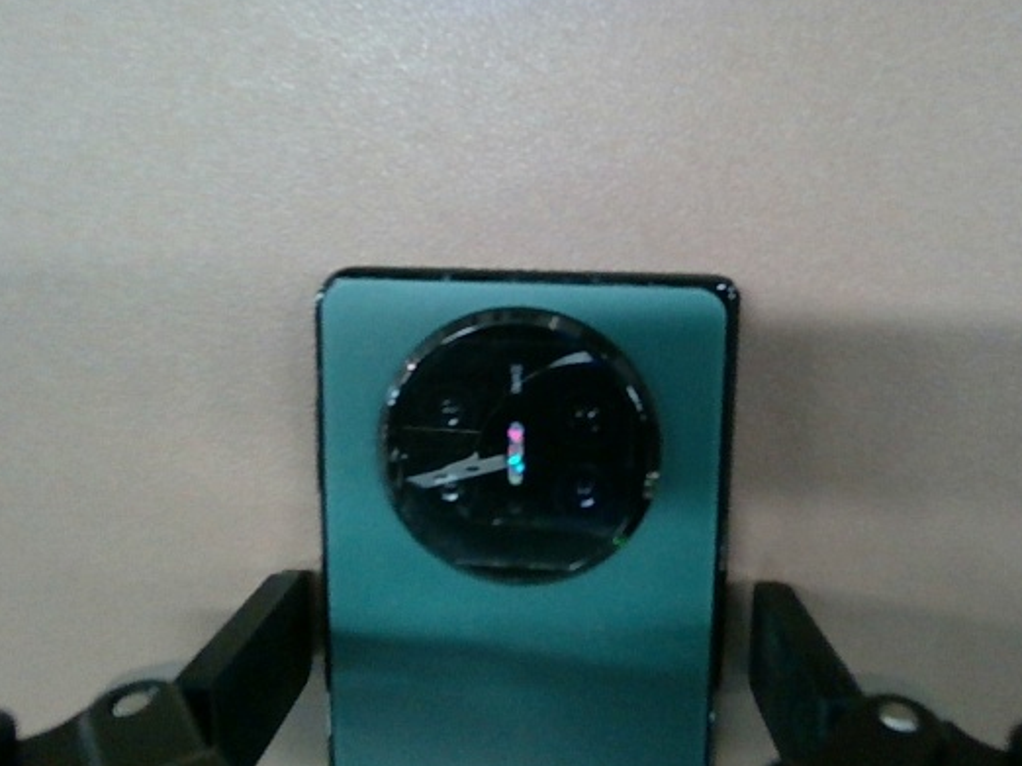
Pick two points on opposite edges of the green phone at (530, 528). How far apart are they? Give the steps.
Real span ≈ 7.0 cm
Edge pixels: (324, 528), (723, 528)
Span in pixels = 723 - 324 = 399 px
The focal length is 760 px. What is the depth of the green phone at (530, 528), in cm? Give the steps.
Depth = focal length × real span / span in pixels = 760 × 7.0 / 399 = 13.3 cm
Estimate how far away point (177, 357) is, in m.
0.141
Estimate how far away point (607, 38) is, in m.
0.130
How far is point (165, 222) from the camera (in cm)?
13.8
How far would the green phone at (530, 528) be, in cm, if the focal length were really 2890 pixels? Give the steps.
Depth = focal length × real span / span in pixels = 2890 × 7.0 / 399 = 50.7 cm
